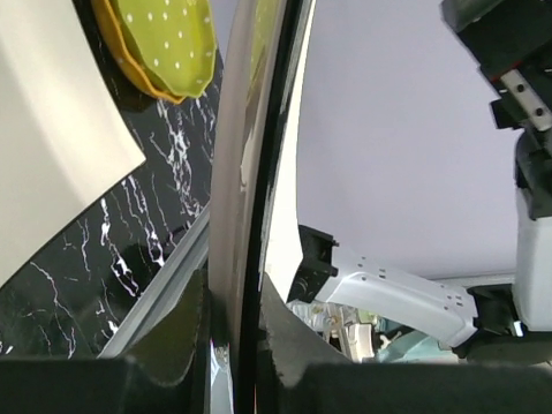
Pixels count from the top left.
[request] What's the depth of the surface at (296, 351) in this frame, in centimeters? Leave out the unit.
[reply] 8.2
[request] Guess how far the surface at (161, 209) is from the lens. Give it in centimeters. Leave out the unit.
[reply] 48.2
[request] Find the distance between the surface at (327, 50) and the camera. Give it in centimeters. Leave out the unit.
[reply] 73.4
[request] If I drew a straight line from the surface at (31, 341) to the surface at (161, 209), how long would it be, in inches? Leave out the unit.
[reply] 8.6
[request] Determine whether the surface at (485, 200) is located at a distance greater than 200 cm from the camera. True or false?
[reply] False.
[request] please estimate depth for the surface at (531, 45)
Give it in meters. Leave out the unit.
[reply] 0.308
